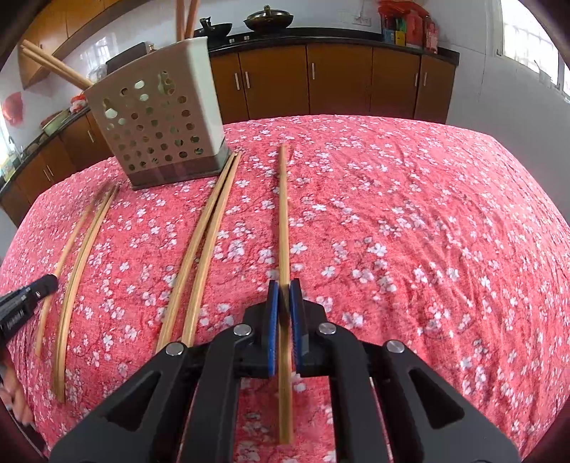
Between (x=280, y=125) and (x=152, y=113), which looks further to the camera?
(x=280, y=125)

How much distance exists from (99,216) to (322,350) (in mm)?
265

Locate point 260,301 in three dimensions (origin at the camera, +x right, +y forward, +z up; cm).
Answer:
(-1.4, 12.3, -4.0)

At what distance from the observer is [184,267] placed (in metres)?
0.135

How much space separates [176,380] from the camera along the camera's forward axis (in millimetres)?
48

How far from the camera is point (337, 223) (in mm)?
157

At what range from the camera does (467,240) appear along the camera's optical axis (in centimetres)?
13.4

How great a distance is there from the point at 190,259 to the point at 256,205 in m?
0.068

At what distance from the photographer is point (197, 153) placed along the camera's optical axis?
194 mm

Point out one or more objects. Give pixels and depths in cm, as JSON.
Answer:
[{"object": "red flowered cloth", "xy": [410, 232], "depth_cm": 14.6}]

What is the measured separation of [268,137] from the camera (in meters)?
0.254

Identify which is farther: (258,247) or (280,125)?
(280,125)

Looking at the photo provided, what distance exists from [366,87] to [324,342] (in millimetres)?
1442

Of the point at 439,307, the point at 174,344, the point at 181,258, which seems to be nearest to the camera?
the point at 174,344

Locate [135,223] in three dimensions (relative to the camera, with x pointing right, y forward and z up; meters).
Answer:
(-0.144, 0.176, 0.008)

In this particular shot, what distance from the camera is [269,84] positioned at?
1031 millimetres

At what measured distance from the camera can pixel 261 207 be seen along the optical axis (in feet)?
0.572

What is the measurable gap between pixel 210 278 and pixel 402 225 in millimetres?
142
